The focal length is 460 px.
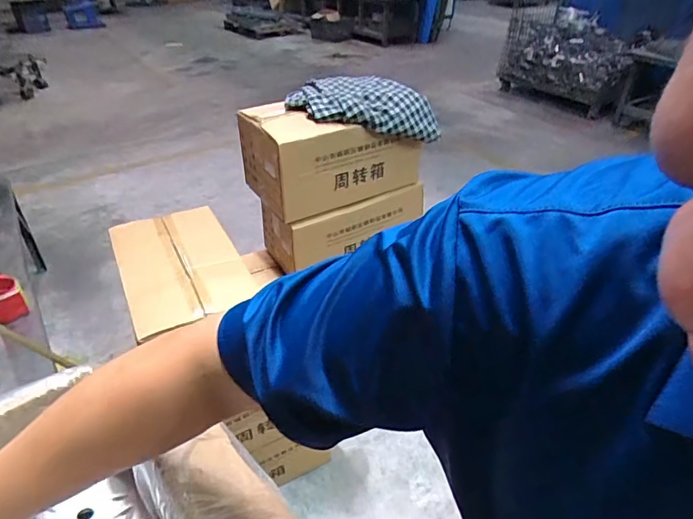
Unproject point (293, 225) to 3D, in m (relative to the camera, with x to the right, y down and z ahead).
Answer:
(-0.130, -0.083, 1.131)

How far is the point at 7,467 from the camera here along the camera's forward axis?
33.0cm

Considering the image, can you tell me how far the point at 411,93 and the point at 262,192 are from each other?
445 mm

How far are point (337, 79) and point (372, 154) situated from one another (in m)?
0.213

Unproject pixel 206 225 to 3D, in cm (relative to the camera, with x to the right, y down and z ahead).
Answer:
(-36.6, -8.9, 120.2)

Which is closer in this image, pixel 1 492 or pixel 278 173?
pixel 1 492

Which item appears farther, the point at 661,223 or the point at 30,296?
the point at 30,296

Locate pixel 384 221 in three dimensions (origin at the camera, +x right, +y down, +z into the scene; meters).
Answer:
(0.109, -0.108, 1.313)

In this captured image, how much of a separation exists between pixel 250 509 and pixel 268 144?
92.3 cm

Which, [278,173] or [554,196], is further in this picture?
[278,173]

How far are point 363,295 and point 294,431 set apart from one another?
106 millimetres

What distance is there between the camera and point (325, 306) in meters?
0.269

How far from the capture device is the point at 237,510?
39.3 centimetres

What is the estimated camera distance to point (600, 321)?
0.188 m

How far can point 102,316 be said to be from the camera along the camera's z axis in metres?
1.795

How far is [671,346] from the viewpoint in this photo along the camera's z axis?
6.80 inches

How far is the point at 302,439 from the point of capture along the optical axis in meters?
0.297

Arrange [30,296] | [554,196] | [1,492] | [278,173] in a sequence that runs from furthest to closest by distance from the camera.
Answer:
[278,173], [30,296], [1,492], [554,196]

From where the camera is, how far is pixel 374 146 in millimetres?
1132

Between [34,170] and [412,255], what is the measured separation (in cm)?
278.3

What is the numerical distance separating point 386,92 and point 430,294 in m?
0.974

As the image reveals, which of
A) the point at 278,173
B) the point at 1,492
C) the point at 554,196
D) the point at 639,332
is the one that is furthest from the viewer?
the point at 278,173

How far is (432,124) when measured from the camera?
1134mm
